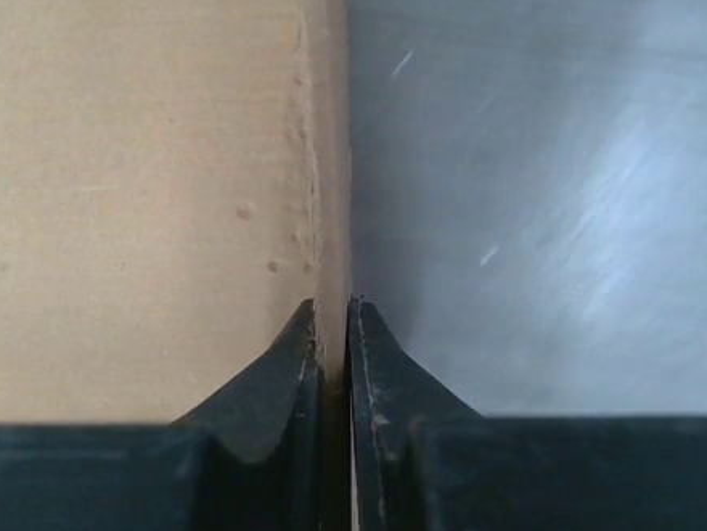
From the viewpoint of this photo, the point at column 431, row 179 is 15 cm away.
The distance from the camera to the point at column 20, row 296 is 17 cm.
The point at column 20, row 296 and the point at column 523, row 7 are 15 cm apart.
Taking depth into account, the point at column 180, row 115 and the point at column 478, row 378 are 10 cm apart.
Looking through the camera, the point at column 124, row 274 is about 16 cm away.
